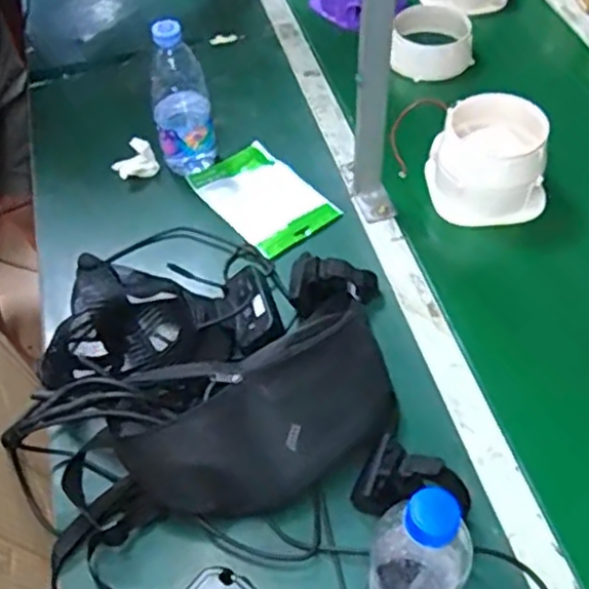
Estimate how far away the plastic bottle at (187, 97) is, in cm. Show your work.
Endpoints: (166, 18), (192, 174)
Real size ≈ 19.7 cm
Apparent size = √((192 − 166)² + (174 − 18)²) = 158 px
Focal length ≈ 700 px
Depth = focal length × real size / apparent size = 700 × 19.7 / 158 = 87.3 cm
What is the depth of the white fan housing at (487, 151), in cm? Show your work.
Endpoints: (487, 93), (487, 227)
Real size ≈ 16.3 cm
Apparent size = 227 − 93 = 134 px
Depth = focal length × real size / apparent size = 700 × 16.3 / 134 = 85.1 cm
